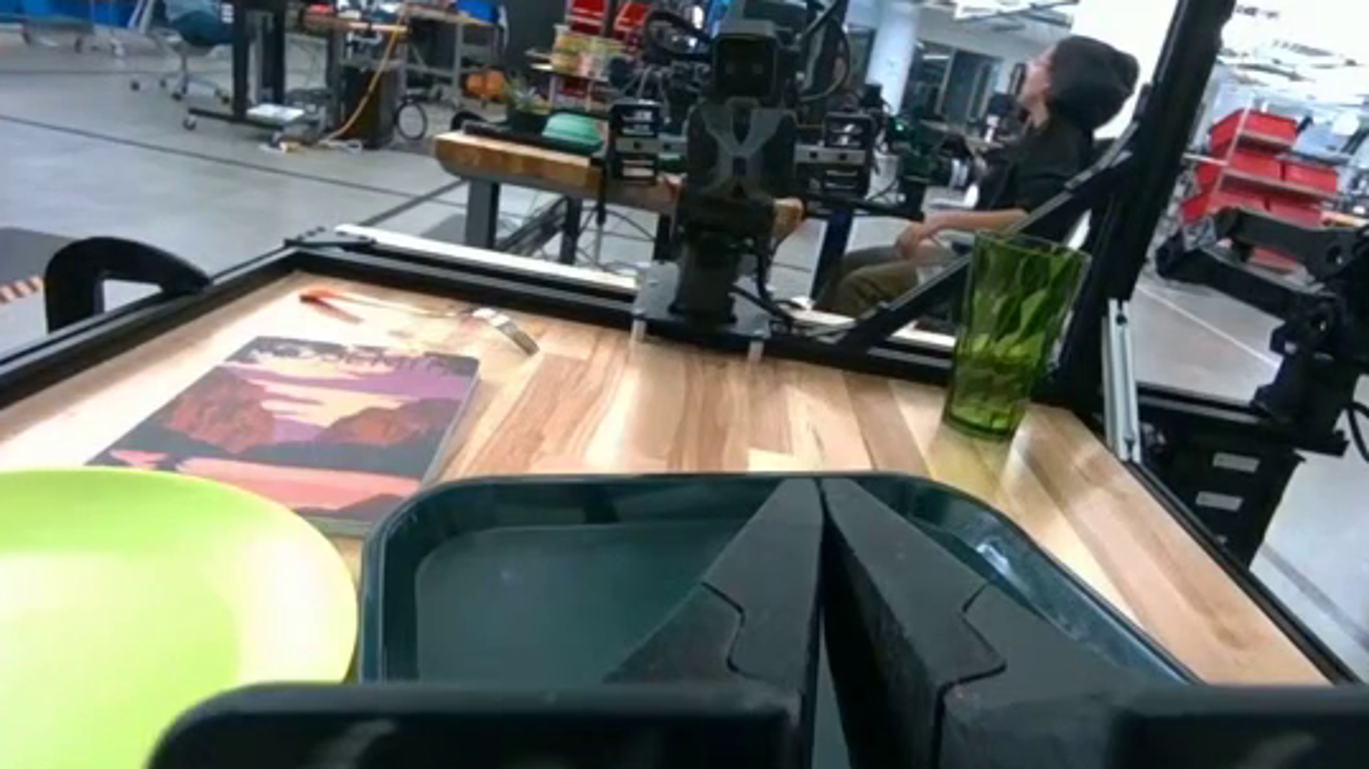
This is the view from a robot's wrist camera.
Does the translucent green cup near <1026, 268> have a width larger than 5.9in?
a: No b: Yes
a
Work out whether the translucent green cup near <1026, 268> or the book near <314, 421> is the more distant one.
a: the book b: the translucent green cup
b
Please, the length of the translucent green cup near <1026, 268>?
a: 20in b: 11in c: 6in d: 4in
c
